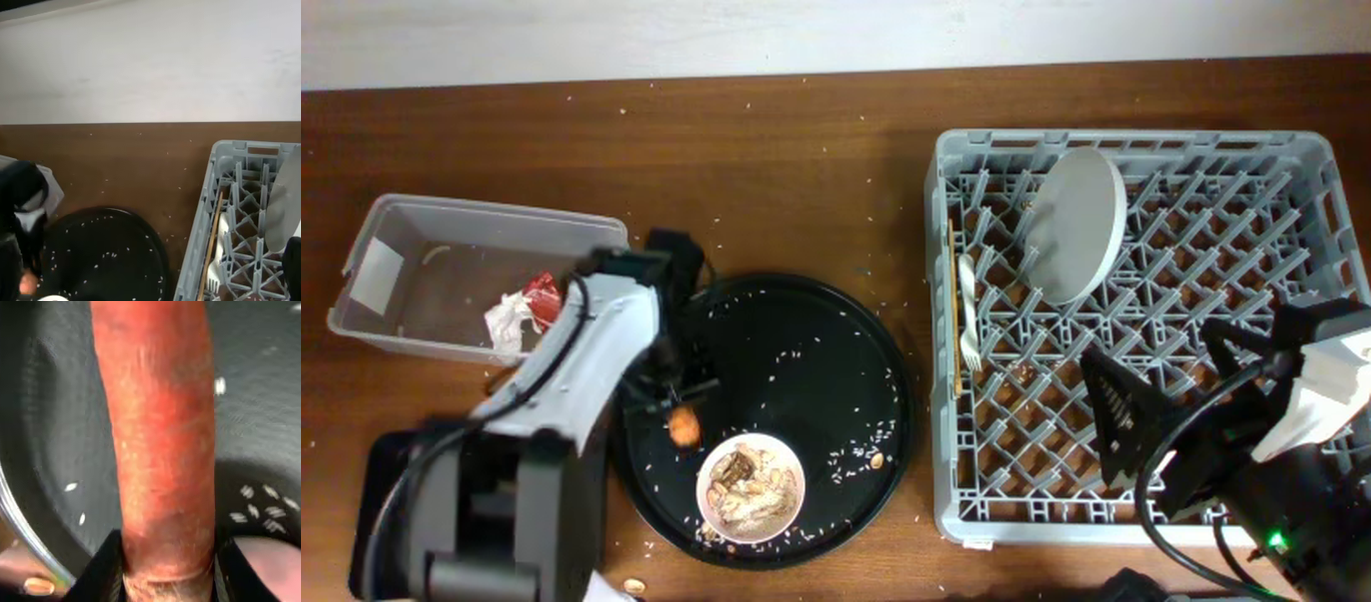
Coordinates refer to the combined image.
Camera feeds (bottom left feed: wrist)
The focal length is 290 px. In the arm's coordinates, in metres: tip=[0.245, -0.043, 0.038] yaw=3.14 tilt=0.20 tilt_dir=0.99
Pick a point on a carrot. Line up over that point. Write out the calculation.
Carrot: at (157, 414)
Going straight down, the gripper lands at: (182, 450)
Error right in the image ≈ -0.003 m
Error up in the image ≈ 0.050 m
Image right, in the arm's axes = (cos(yaw), sin(yaw)) = (cos(3.14), sin(3.14)) = (-1.000, 0.002)
Image up, in the arm's axes = (-sin(yaw), cos(yaw)) = (-0.002, -1.000)
Move = error right × image right + error up × image up = -0.003 × (-1.000, 0.002) + 0.050 × (-0.002, -1.000) = (0.003, -0.050) m
Target = tip + move = (0.245, -0.043) + (0.003, -0.050) = (0.248, -0.093) m
Length of the move = √(0.003² + (-0.050)²) = 0.050 m
Lined up before moving (within 0.02 m)? 0.050 ≥ 0.02, so no
